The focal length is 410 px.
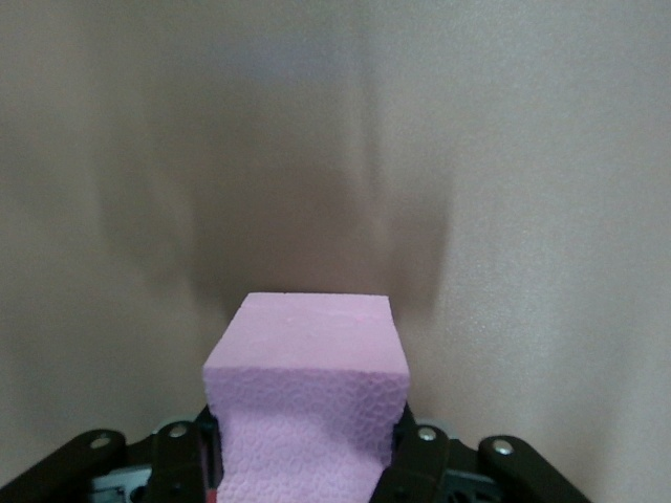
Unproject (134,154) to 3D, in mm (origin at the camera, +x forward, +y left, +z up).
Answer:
(168, 85, 42)

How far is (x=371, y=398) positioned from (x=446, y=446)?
23 mm

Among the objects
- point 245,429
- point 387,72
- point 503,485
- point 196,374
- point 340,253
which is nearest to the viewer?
point 503,485

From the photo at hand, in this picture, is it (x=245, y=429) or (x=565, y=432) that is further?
(x=565, y=432)

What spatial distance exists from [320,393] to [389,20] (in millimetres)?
128

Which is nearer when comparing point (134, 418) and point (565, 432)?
point (565, 432)

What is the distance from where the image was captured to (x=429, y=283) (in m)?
0.168

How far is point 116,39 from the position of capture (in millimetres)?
156

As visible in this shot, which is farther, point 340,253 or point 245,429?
point 340,253

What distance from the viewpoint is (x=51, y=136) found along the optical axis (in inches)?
6.68

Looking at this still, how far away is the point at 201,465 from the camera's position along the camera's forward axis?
95 millimetres

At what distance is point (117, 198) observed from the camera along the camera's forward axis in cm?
17.4

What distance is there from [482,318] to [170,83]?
15.8 cm

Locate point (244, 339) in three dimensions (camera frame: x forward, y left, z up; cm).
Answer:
(13.1, 3.0, -2.7)

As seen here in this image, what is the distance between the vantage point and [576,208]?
0.503ft

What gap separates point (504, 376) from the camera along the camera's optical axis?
17.6cm

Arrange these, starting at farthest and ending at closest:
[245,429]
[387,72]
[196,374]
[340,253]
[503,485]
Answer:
[196,374]
[340,253]
[387,72]
[245,429]
[503,485]

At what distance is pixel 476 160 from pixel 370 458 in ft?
0.362

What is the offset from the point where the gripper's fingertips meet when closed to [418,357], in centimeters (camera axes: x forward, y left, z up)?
(1.4, -4.5, 1.7)

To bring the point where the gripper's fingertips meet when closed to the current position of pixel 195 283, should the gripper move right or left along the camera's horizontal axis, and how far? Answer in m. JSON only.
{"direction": "left", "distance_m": 0.053}

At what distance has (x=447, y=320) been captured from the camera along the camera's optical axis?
172 mm

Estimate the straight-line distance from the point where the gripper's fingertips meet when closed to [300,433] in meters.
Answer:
0.045

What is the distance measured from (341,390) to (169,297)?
0.105 m

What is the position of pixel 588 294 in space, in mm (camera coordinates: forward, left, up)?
(162, -100, -16)

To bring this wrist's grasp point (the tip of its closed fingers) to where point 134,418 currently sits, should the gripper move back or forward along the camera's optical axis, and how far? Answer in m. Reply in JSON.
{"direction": "forward", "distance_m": 0.042}

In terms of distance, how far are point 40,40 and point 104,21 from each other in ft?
0.094

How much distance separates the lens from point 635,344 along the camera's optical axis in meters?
0.165
